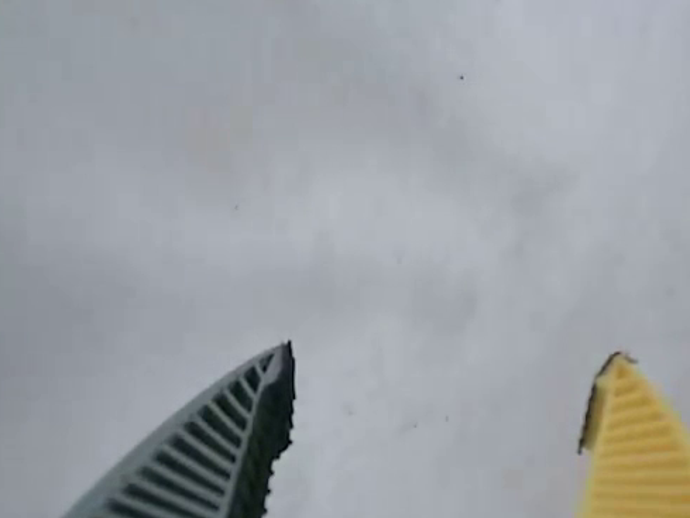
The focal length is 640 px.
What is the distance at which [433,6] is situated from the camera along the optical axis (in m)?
0.15

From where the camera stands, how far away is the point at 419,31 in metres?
0.16

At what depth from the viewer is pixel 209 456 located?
0.10 metres

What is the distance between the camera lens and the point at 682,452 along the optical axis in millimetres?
96

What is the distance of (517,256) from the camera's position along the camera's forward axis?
6.52 inches

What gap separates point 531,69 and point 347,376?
0.09m

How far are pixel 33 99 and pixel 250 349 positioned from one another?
80mm

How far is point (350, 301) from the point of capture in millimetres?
165

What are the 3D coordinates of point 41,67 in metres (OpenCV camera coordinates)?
(-0.072, -0.046, 0.152)

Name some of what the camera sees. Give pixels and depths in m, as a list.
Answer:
- worktop (316, 95): 0.157 m

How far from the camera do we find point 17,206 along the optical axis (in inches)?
6.17

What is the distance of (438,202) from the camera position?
0.16 meters

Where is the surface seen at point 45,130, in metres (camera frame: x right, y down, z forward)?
(-0.072, -0.031, 0.155)

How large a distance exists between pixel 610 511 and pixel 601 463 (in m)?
0.01

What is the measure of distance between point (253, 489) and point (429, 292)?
0.266 feet
